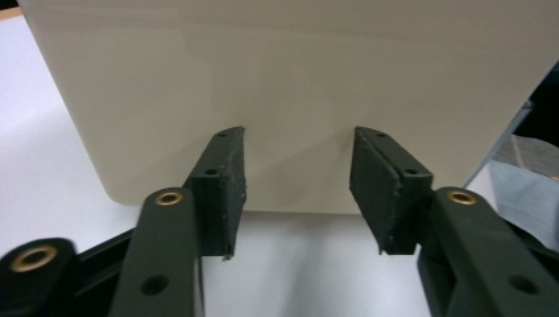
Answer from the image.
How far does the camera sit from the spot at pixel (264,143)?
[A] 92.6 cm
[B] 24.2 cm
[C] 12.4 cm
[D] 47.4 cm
C
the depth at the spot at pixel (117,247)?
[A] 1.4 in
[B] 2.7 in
B
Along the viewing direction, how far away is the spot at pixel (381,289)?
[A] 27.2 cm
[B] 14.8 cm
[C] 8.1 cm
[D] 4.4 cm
B
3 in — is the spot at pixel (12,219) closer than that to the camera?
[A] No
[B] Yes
A
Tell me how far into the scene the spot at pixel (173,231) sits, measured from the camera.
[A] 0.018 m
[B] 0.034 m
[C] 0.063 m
C
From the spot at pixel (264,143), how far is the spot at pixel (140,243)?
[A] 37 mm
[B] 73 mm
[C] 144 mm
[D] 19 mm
B
